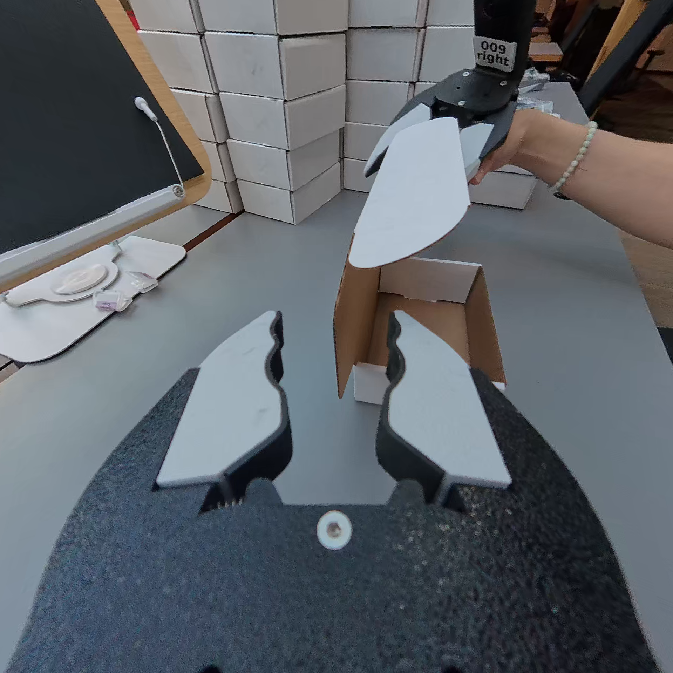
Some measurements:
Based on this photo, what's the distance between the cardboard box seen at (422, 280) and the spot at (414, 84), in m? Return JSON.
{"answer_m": 0.322}

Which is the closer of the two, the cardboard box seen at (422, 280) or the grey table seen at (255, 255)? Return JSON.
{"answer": "cardboard box"}

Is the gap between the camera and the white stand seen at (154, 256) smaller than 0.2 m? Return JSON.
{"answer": false}

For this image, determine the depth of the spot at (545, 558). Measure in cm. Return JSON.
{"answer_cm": 4.9}

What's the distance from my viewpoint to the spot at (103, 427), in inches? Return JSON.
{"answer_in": 9.3}

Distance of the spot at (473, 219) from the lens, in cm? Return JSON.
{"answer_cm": 46.9}

